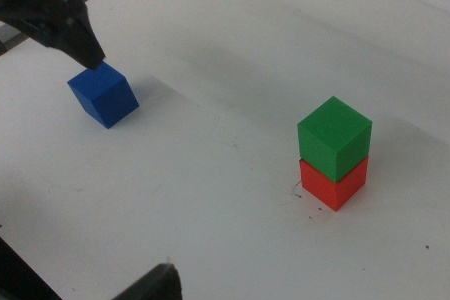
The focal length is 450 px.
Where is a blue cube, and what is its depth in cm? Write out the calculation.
Position in the image: (104, 95)
Edges: (83, 108), (126, 79)
Size in pixels = √((126 - 83)² + (108 - 79)²) = 52 px
Actual size ≈ 6.8 cm
Distance from the camera = focal length × actual size / size in pixels = 450 × 6.8 / 52 = 58.8 cm
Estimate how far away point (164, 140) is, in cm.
55.2
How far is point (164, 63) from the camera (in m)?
0.632
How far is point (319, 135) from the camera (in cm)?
41.0
